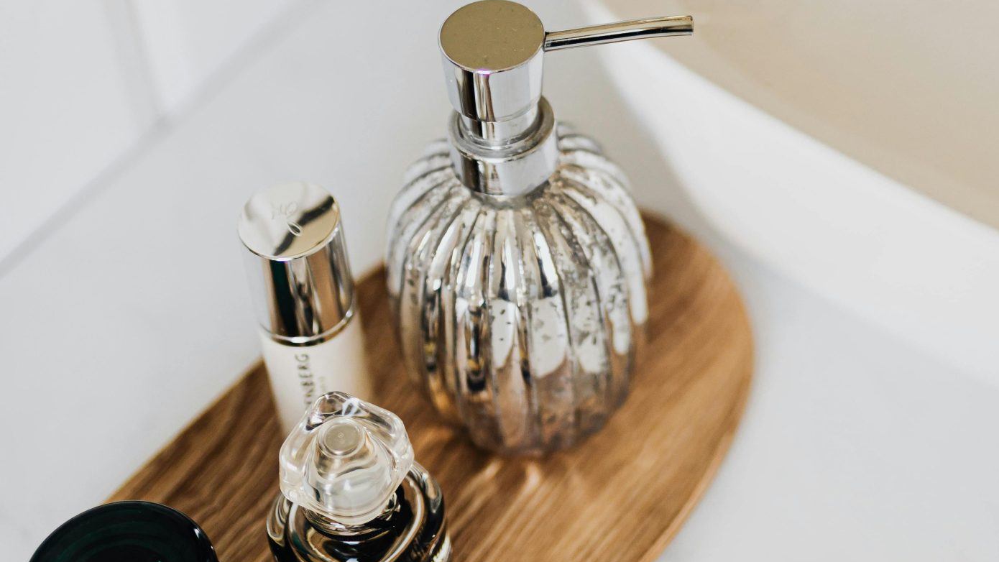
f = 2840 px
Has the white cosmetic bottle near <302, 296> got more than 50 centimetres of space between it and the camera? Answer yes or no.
Yes
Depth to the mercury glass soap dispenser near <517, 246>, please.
~95.5 centimetres
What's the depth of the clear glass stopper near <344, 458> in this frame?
~89.4 centimetres
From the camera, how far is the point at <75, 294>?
~107.1 centimetres
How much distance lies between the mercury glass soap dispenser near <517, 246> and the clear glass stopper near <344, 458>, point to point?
~10.1 centimetres
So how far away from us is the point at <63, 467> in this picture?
~101.5 centimetres
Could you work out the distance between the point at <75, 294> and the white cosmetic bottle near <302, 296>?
~17.4 centimetres
